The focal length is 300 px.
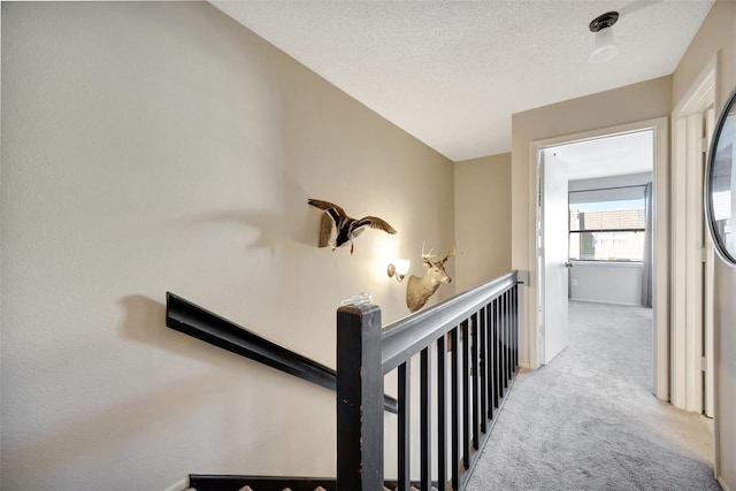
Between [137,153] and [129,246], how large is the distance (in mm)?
406

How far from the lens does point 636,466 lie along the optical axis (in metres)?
1.48

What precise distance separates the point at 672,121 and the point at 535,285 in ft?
4.93

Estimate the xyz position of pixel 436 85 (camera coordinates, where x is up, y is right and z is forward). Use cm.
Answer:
(123, 53, 231)

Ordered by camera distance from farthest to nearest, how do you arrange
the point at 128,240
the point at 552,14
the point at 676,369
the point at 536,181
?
the point at 536,181 → the point at 676,369 → the point at 552,14 → the point at 128,240

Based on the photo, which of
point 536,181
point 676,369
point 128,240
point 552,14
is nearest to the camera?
point 128,240

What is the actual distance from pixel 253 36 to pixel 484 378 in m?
2.41

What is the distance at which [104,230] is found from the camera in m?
1.21

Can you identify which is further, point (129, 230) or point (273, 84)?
point (273, 84)

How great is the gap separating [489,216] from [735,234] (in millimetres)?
2775

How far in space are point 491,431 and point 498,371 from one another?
0.41 m

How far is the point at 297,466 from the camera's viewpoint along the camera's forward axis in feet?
6.43

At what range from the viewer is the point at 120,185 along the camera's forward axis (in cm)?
125

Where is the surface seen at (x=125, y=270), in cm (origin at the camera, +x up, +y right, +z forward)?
(-11, -103, 126)

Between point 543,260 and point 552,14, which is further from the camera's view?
point 543,260

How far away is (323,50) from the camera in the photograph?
1.90 metres

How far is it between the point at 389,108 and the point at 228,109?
59.8 inches

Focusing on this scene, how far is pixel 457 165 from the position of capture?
4262 mm

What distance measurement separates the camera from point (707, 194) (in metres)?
1.46

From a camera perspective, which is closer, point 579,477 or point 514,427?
point 579,477

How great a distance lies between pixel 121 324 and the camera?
4.09ft

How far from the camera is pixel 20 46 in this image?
1.03m

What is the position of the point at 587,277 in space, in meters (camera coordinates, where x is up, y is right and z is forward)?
(-0.63, 4.27, 5.82)
